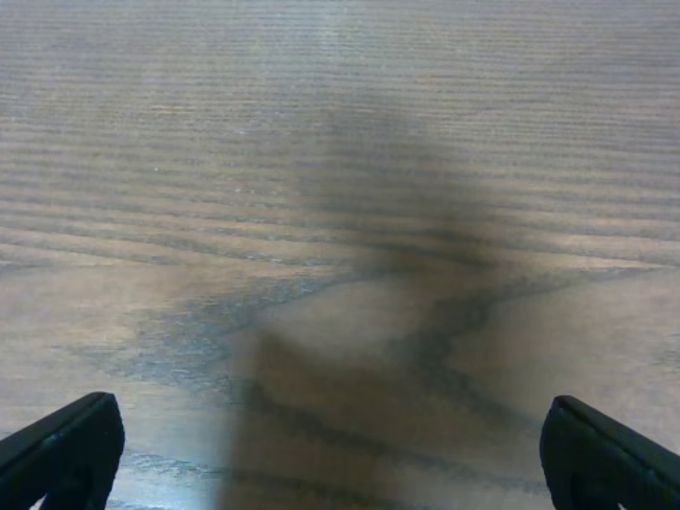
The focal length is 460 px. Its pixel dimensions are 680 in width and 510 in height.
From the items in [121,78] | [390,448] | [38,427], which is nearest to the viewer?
[38,427]

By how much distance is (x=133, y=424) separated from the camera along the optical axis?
6.46 inches

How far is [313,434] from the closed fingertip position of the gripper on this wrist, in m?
0.075

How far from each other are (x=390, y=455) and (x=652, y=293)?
12.0 centimetres

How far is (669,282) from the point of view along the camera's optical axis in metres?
0.184

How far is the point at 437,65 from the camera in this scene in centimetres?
22.3

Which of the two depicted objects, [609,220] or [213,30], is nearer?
[609,220]

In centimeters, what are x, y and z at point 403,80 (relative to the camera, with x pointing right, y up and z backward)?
(3.0, 8.3, -22.0)

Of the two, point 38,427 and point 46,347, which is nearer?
point 38,427

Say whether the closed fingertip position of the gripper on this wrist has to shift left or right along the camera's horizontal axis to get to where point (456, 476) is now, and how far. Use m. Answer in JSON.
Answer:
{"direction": "right", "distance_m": 0.044}

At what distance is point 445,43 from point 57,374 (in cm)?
22.6

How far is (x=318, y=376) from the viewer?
17.1 centimetres

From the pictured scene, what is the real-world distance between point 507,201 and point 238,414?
5.43 inches

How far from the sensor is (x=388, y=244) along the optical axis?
0.190m

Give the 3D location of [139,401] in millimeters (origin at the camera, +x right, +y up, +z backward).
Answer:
(-74, -54, -167)

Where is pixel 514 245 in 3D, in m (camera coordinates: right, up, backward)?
(0.071, 0.004, -0.189)

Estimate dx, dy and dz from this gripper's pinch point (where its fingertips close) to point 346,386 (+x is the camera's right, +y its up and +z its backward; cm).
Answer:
(0.6, -1.4, -7.4)

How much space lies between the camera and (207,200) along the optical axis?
197 mm

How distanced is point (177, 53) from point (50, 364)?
0.156m

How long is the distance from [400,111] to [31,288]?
0.575 feet

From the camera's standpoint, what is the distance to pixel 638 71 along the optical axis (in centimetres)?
22.1

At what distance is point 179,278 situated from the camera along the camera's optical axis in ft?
0.603

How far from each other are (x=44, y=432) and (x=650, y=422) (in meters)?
0.186

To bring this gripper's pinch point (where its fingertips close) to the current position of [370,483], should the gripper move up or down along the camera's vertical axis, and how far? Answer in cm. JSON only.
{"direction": "down", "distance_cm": 4.5}

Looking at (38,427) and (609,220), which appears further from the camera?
(609,220)

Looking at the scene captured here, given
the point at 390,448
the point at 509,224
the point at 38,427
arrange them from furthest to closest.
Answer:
the point at 509,224 > the point at 390,448 > the point at 38,427

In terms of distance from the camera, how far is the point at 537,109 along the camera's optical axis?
21.4 centimetres
